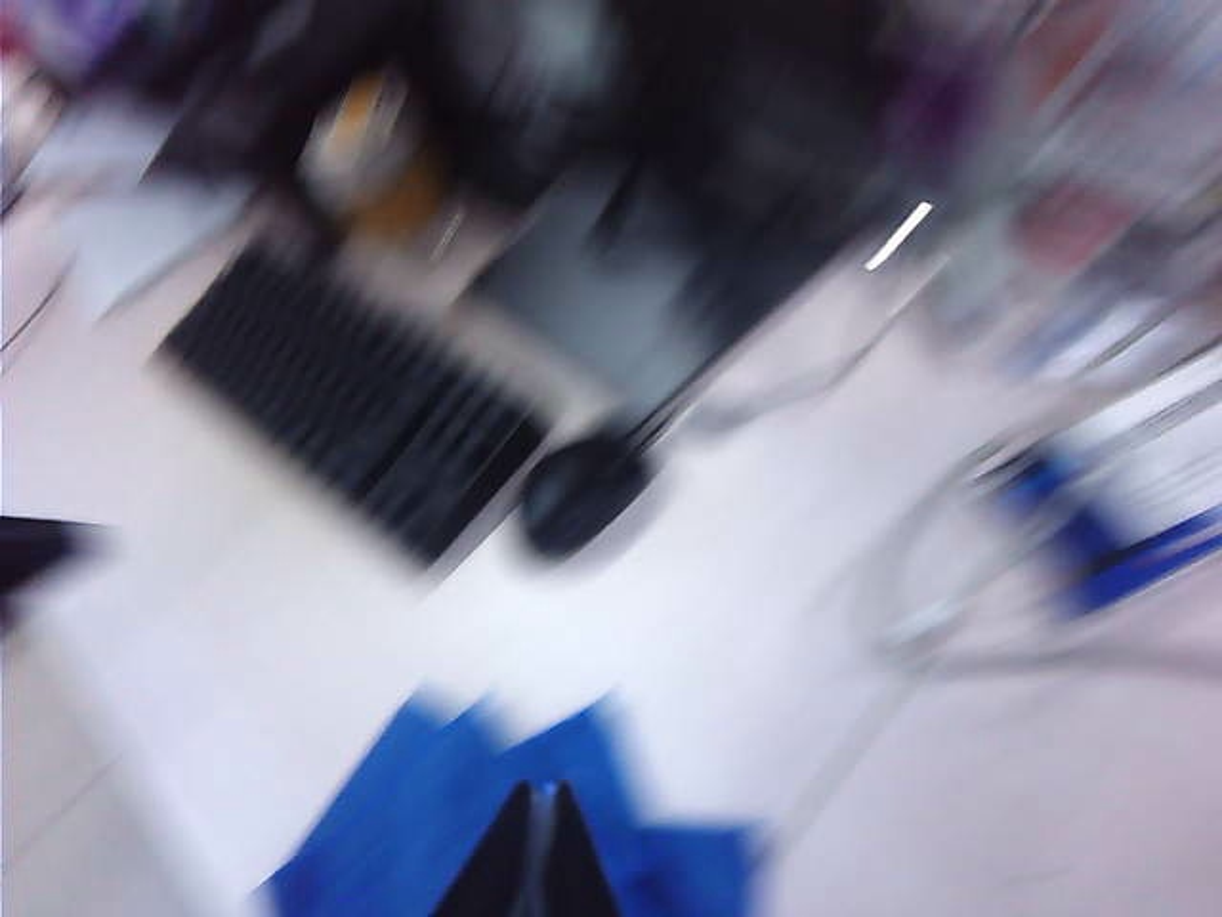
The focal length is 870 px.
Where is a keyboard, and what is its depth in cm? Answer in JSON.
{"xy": [354, 402], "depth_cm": 63.4}
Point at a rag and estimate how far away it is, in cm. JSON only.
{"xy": [401, 824], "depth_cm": 48.3}
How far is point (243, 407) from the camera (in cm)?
67.5
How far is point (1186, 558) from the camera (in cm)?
42.7
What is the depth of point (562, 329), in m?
0.644
